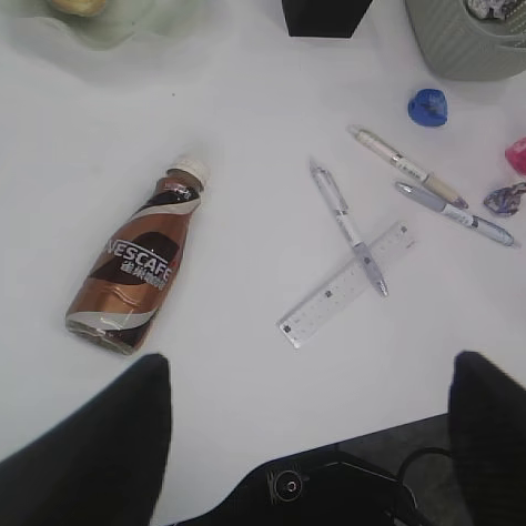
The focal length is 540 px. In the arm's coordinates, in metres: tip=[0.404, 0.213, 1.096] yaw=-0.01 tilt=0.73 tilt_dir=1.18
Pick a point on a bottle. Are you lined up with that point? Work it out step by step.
Bottle: pixel (114, 310)
Going straight down, the gripper lands at: (168, 407)
Error right in the picture ≈ -0.047 m
Error up in the picture ≈ 0.065 m
Picture right, in the arm's axes = (cos(yaw), sin(yaw)) = (cos(-0.01), sin(-0.01)) = (1.000, -0.010)
Picture up, in the arm's axes = (-sin(yaw), cos(yaw)) = (0.010, 1.000)
Move = error right × picture right + error up × picture up = -0.047 × (1.000, -0.010) + 0.065 × (0.010, 1.000) = (-0.046, 0.065) m
Target = tip + move = (0.404, 0.213) + (-0.046, 0.065) = (0.358, 0.278) m
Length of the move = √((-0.046)² + 0.065²) = 0.080 m
Lined up (within 0.02 m)? 0.080 ≥ 0.02, so no
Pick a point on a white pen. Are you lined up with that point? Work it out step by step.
White pen: pixel (324, 180)
Going straight down, the gripper lands at: (168, 407)
Error right in the picture ≈ 0.128 m
Error up in the picture ≈ 0.209 m
Picture right, in the arm's axes = (cos(yaw), sin(yaw)) = (cos(-0.01), sin(-0.01)) = (1.000, -0.010)
Picture up, in the arm's axes = (-sin(yaw), cos(yaw)) = (0.010, 1.000)
Move = error right × picture right + error up × picture up = 0.128 × (1.000, -0.010) + 0.209 × (0.010, 1.000) = (0.130, 0.208) m
Target = tip + move = (0.404, 0.213) + (0.130, 0.208) = (0.534, 0.421) m
Length of the move = √(0.130² + 0.208²) = 0.245 m
Lined up (within 0.02 m)? 0.245 ≥ 0.02, so no
